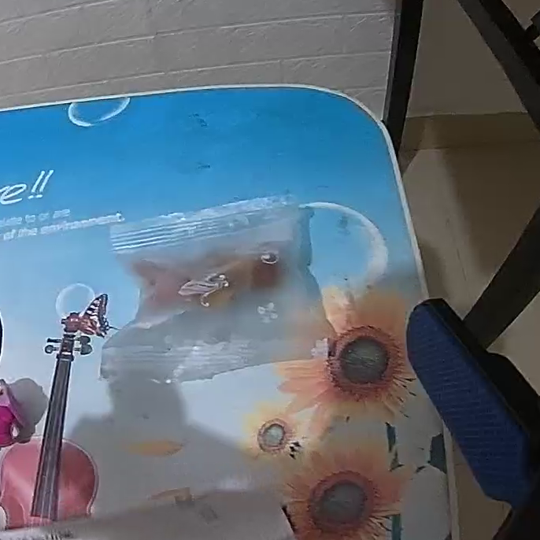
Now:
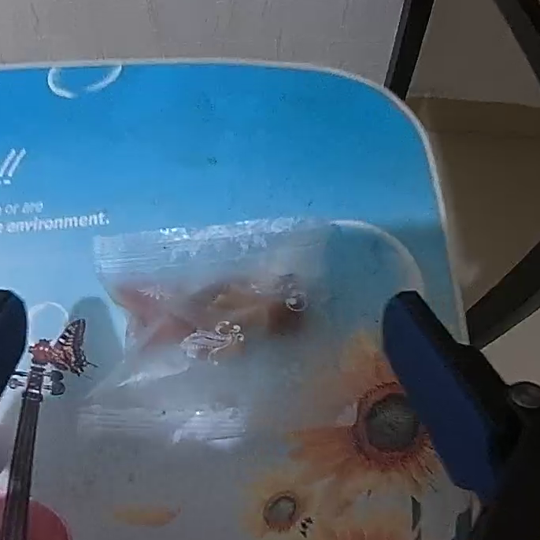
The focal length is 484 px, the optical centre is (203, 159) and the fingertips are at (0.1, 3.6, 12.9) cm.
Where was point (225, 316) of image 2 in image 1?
[214, 270]
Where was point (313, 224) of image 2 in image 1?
[285, 202]
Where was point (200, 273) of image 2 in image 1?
[196, 246]
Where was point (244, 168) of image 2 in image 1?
[231, 166]
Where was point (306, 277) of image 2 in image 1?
[279, 241]
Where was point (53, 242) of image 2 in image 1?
[78, 238]
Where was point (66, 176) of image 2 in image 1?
[88, 188]
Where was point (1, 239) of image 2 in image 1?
[35, 240]
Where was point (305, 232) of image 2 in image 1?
[279, 209]
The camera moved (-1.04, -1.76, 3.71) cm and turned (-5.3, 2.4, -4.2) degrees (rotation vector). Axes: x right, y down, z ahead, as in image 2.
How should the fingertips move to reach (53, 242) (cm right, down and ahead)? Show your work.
Match in image 1: (78, 238)
Lens distortion: small
Without the rotation = (78, 238) rotated by (5.3, -2.4, 4.2) degrees = (54, 183)
Shift in y = 183 − 242 = -59 px
Pixels from centre = 183 − 159 = 24 px
Depth = (focal length × move down − pixels from centre × move ahead) ÷ shift = (484 × (-1.76) − 24 × 3.71) ÷ (-59) = (-851.84 − 89.04) ÷ (-59) = -940.88 ÷ (-59) = 15.9 cm
Right of the camera ≈ -5.2 cm
Down from the camera ≈ 2.9 cm
Offset = (right, down, depth) − fingertips = (-5.2, 2.9, 15.9) − (0.1, 3.6, 12.9) = (-5.3, -0.7, 3.0) cm
Between the fingers? no
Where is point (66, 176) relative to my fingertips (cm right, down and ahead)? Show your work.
Match in image 1: (88, 188)
Lens distortion: small
Without the rotation = (88, 188) rotated by (5.3, -2.4, 4.2) degrees = (66, 134)
Shift in y = 134 − 176 = -42 px
Pixels from centre = 134 − 159 = -25 px
Depth = (focal length × move down − pixels from centre × move ahead) ÷ shift = (484 × (-1.76) − (-25) × 3.71) ÷ (-42) = (-851.84 − (-92.75)) ÷ (-42) = -759.09 ÷ (-42) = 18.1 cm
Right of the camera ≈ -5.3 cm
Down from the camera ≈ 0.7 cm
Offset = (right, down, depth) − fingertips = (-5.3, 0.7, 18.1) − (0.1, 3.6, 12.9) = (-5.4, -2.9, 5.2) cm
Between the fingers? no
